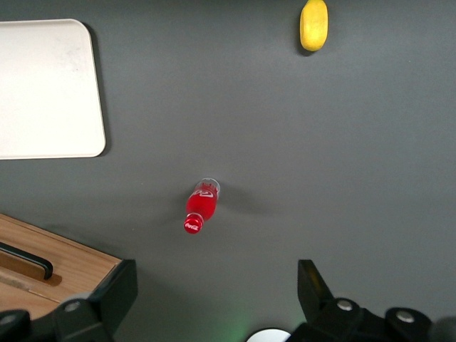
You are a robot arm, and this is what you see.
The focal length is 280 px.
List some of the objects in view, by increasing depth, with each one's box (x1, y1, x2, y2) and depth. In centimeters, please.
- red coca-cola bottle: [184, 178, 220, 234]; 46.8 cm
- yellow plastic object: [300, 0, 328, 51]; 46.8 cm
- white tray: [0, 19, 105, 159]; 56.7 cm

